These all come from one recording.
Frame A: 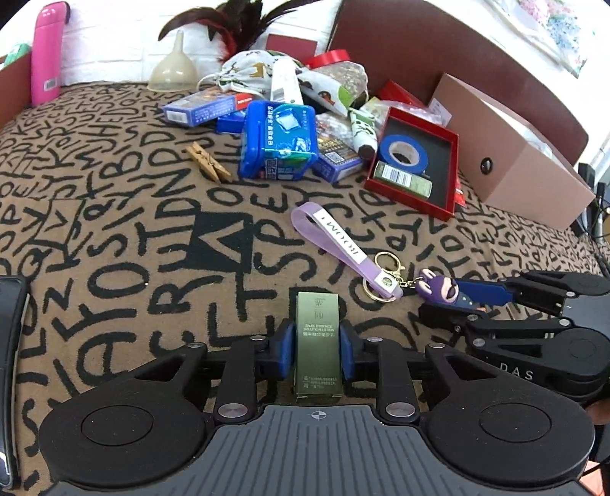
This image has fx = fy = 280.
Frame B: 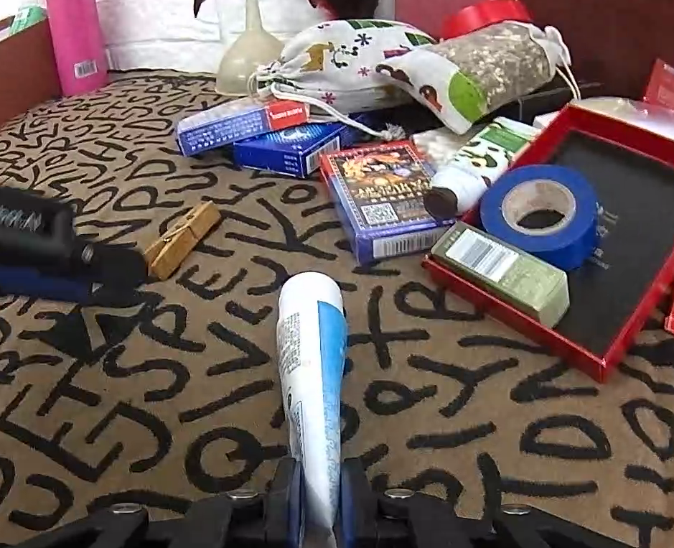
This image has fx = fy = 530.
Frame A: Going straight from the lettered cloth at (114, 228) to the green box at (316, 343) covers sixteen centimetres.
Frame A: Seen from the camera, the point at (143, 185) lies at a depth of twenty centimetres.
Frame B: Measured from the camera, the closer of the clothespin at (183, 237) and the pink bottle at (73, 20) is the clothespin.
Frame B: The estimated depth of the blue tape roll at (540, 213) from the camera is twenty-five centimetres.
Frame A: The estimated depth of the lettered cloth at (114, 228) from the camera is seventeen centimetres.
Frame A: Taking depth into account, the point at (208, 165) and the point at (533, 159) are forty centimetres apart.
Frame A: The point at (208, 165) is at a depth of twenty-two centimetres.
